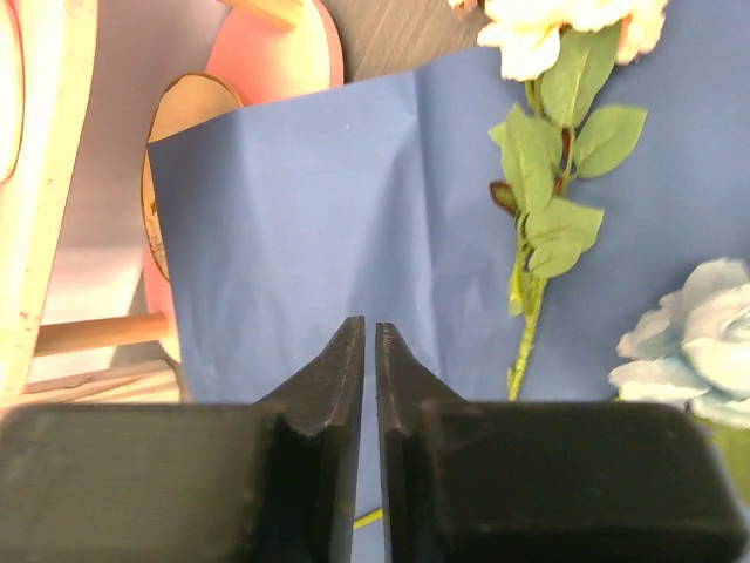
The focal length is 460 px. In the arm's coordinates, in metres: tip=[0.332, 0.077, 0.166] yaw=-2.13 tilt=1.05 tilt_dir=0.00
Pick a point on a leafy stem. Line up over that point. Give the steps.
Leafy stem: at (527, 317)
Spot straight below the gripper: (552, 305)
Offset right in the image ~ -0.010 m
Offset up in the image ~ -0.007 m
Image right, in the arm's axes = (cos(yaw), sin(yaw)) = (cos(-2.13), sin(-2.13)) = (-0.531, -0.848)
Image up, in the arm's axes = (-sin(yaw), cos(yaw)) = (0.848, -0.531)
Move = offset right * image right + offset up * image up = -0.010 * (-0.531, -0.848) + (-0.007) * (0.848, -0.531) = (-0.001, 0.012) m
New position = tip + move = (0.332, 0.077) + (-0.001, 0.012) = (0.331, 0.089) m
Distance to move = sqrt((-0.001)**2 + 0.012**2) = 0.012 m
Lined up before the move (within 0.02 m)? 0.012 < 0.02, so yes
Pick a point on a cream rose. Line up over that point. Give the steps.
Cream rose: at (561, 20)
Spot straight below the gripper: (552, 305)
Offset right in the image ~ 0.016 m
Offset up in the image ~ 0.139 m
Image right, in the arm's axes = (cos(yaw), sin(yaw)) = (cos(-2.13), sin(-2.13)) = (-0.531, -0.848)
Image up, in the arm's axes = (-sin(yaw), cos(yaw)) = (0.848, -0.531)
Move = offset right * image right + offset up * image up = 0.016 * (-0.531, -0.848) + 0.139 * (0.848, -0.531) = (0.109, -0.087) m
New position = tip + move = (0.332, 0.077) + (0.109, -0.087) = (0.441, -0.010) m
Distance to move = sqrt(0.109**2 + (-0.087)**2) = 0.139 m
Lined up before the move (within 0.02 m)? 0.139 >= 0.02, so no
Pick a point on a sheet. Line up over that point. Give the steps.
Sheet: at (340, 246)
Spot straight below the gripper: (552, 305)
Offset right in the image ~ -0.154 m
Offset up in the image ~ 0.035 m
Image right, in the arm's axes = (cos(yaw), sin(yaw)) = (cos(-2.13), sin(-2.13)) = (-0.531, -0.848)
Image up, in the arm's axes = (-sin(yaw), cos(yaw)) = (0.848, -0.531)
Move = offset right * image right + offset up * image up = -0.154 * (-0.531, -0.848) + 0.035 * (0.848, -0.531) = (0.111, 0.112) m
New position = tip + move = (0.332, 0.077) + (0.111, 0.112) = (0.443, 0.189) m
Distance to move = sqrt(0.111**2 + 0.112**2) = 0.158 m
Lined up before the move (within 0.02 m)? 0.158 >= 0.02, so no
